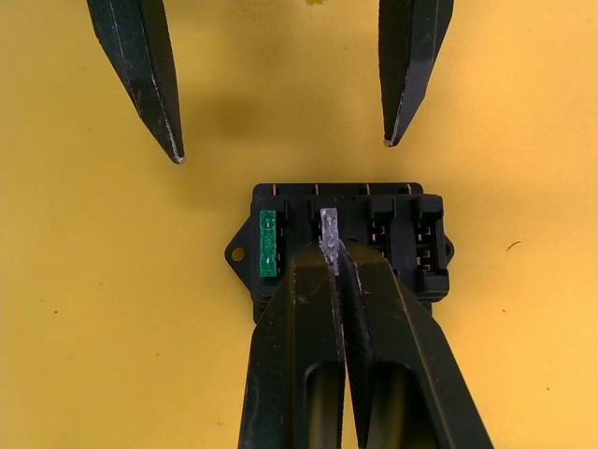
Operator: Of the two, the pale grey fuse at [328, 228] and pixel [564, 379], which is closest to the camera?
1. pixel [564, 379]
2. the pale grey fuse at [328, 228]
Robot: 2
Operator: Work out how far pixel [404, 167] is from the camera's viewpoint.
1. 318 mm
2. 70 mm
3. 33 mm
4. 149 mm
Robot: 4
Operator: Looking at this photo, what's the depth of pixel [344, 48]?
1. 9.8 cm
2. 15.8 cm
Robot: 2
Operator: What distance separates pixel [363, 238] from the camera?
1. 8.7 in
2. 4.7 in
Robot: 2
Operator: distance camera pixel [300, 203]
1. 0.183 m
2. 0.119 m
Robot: 2
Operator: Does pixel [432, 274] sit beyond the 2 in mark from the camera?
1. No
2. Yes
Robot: 2
